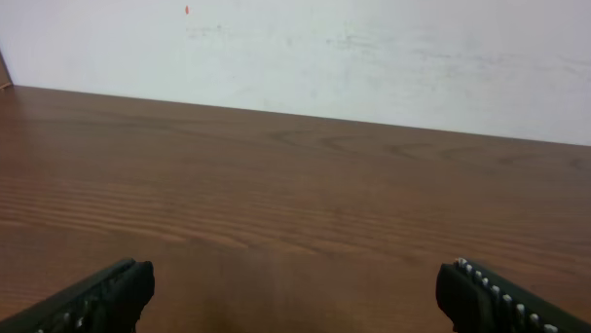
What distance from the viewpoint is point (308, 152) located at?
493mm

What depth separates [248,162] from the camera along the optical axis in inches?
17.77

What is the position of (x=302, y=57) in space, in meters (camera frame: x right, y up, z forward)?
(0.012, 0.190, 0.552)

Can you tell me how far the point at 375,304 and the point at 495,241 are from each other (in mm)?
183

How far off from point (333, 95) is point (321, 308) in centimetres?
40.8

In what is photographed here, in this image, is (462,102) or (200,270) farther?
(462,102)

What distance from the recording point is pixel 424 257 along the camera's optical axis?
32.8 centimetres

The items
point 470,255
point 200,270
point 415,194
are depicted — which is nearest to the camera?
point 200,270

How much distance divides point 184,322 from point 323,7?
48.3 cm

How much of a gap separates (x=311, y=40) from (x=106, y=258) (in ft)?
1.436

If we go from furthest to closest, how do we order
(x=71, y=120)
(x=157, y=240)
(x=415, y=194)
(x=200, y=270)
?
1. (x=71, y=120)
2. (x=415, y=194)
3. (x=157, y=240)
4. (x=200, y=270)

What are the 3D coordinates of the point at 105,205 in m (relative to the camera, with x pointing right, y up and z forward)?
(-0.209, -0.043, 0.347)

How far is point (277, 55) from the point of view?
0.552m

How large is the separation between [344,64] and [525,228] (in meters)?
0.366

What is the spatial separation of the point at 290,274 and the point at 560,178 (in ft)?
1.606

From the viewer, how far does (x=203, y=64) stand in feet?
1.848

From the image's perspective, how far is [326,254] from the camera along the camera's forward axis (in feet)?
1.048

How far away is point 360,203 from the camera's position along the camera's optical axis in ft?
1.303

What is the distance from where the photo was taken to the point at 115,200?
1.169ft

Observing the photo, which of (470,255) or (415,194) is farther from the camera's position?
(415,194)

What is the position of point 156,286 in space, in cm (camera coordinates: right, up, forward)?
(-11.9, -10.3, 27.0)

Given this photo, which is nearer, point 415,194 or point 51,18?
point 415,194

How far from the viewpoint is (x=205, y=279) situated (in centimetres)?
28.0
